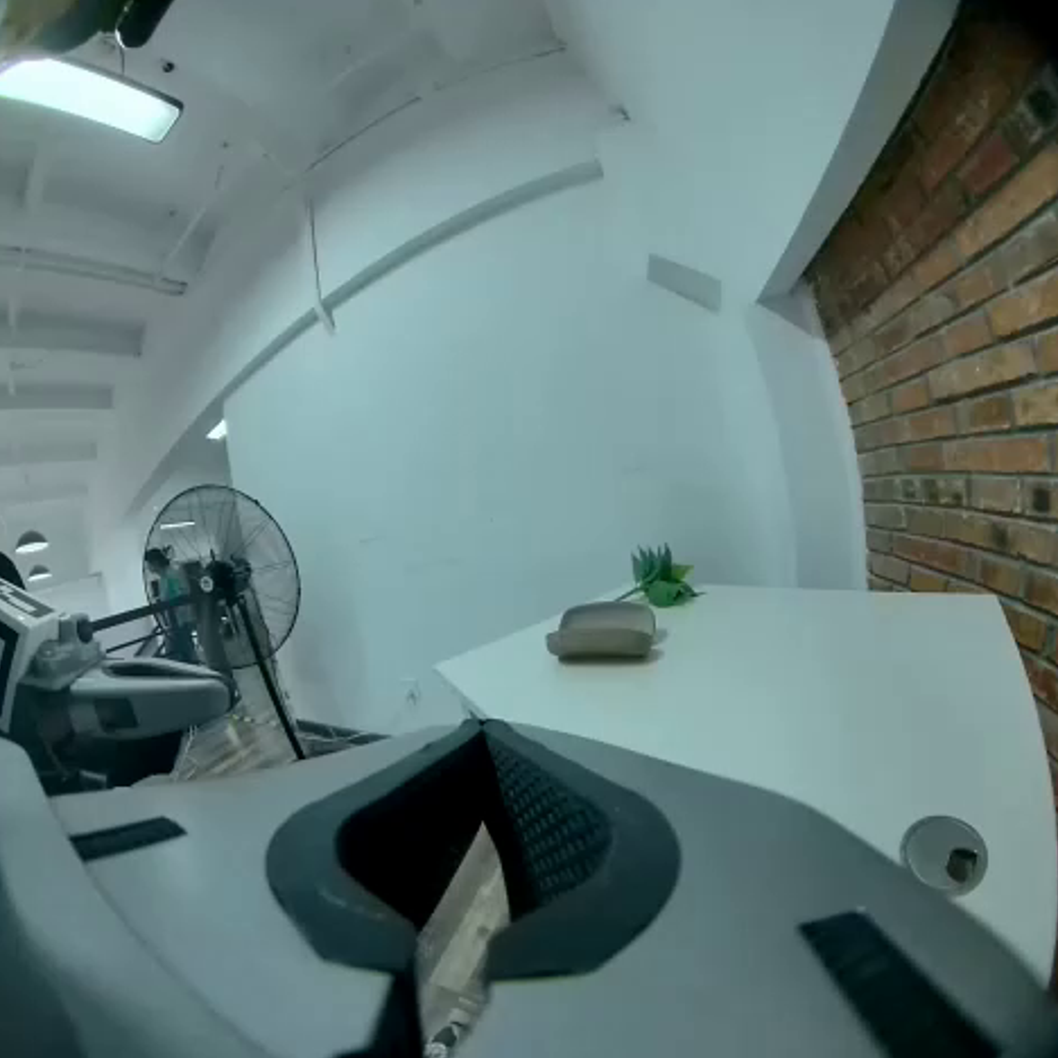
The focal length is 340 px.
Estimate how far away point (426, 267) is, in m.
1.107
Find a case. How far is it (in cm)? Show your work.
Pixel: (606, 629)
Edge pixels: (557, 630), (656, 630)
Size in pixels = 656 - 557 = 99 px
Real size: about 15.3 cm
Distance from the camera = focal length * real size / size in pixels = 340 * 15.3 / 99 = 52.5 cm
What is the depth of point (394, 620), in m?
1.407
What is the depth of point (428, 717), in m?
1.418
